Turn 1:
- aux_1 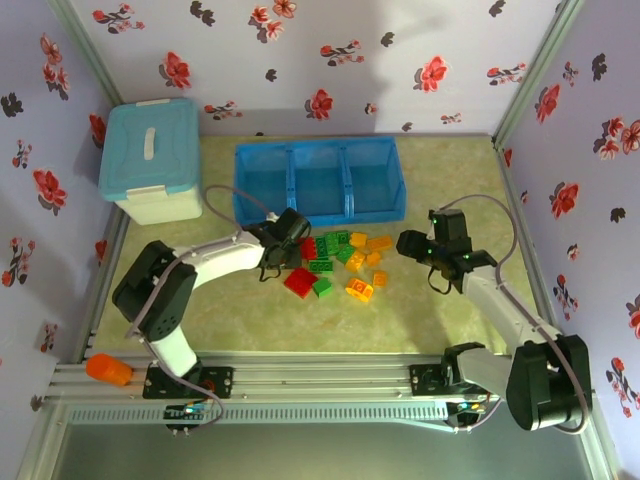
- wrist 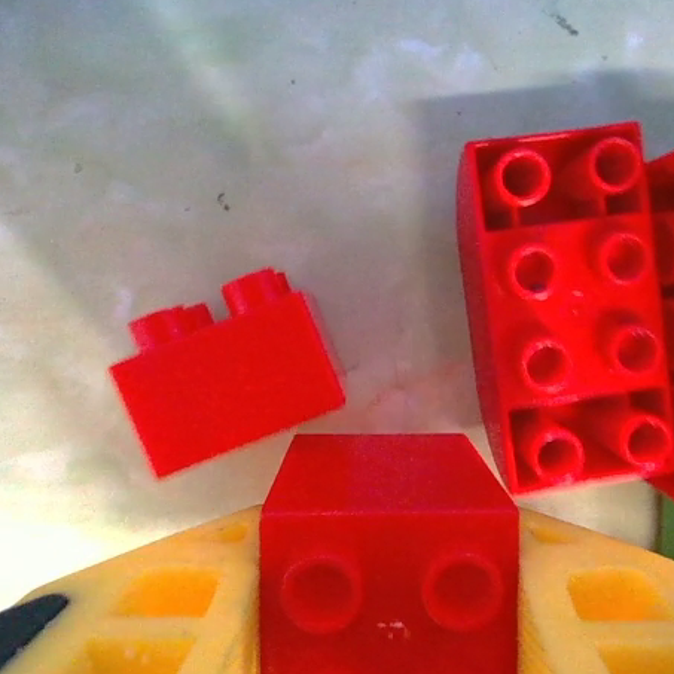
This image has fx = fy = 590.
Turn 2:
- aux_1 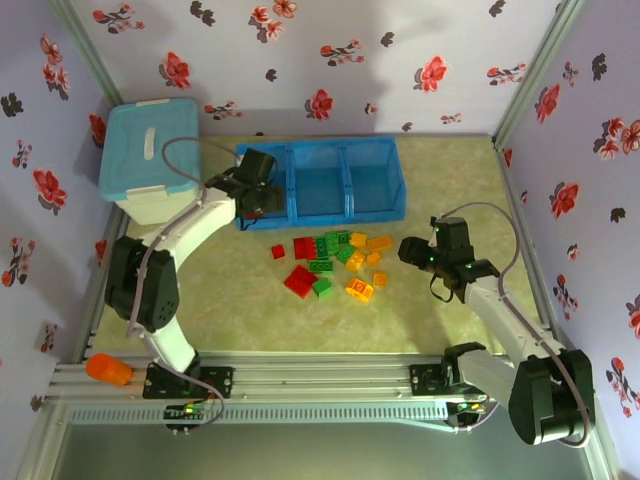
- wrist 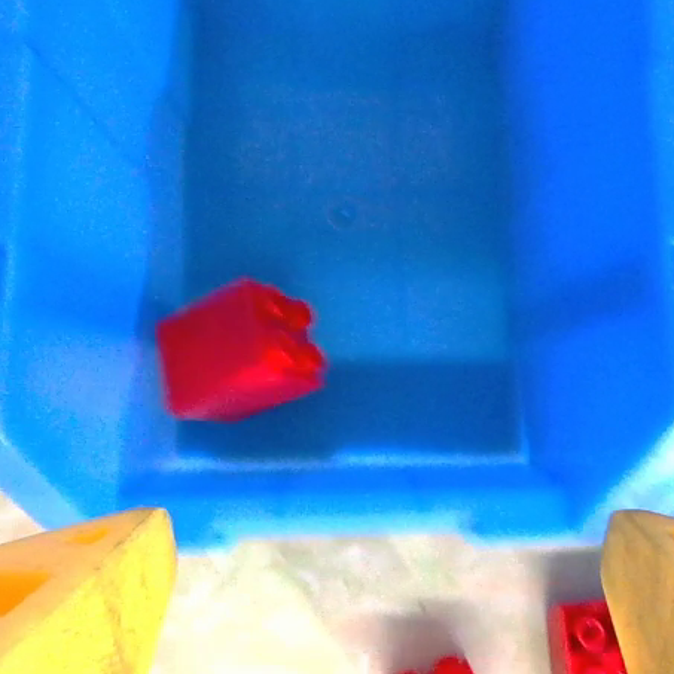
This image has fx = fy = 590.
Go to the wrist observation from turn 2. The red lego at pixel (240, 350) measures 0.052 m across.
